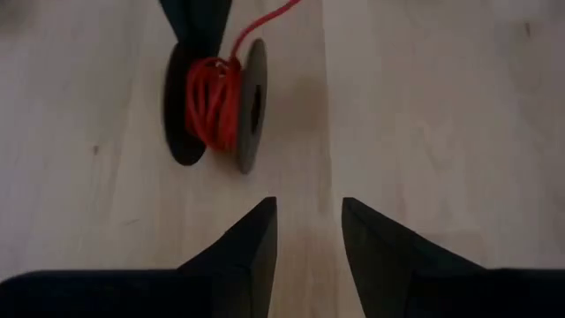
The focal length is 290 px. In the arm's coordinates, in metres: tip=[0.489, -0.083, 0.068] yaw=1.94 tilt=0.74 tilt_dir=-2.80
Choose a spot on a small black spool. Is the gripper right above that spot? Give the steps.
Small black spool: pixel (250, 105)
Where the gripper would land: (300, 233)
Offset right in the picture: about -0.027 m
Offset up in the picture: about 0.058 m
Picture right, in the arm's axes = (cos(yaw), sin(yaw)) = (cos(1.94), sin(1.94)) = (-0.361, 0.933)
Picture up, in the arm's axes = (-sin(yaw), cos(yaw)) = (-0.933, -0.361)
Move = offset right * picture right + offset up * picture up = -0.027 * (-0.361, 0.933) + 0.058 * (-0.933, -0.361) = (-0.044, -0.046) m
Goal = tip + move = (0.489, -0.083) + (-0.044, -0.046) = (0.445, -0.129) m
Length of the move = sqrt((-0.044)^2 + (-0.046)^2) = 0.064 m
Lined up (within 0.02 m)? 0.064 >= 0.02, so no
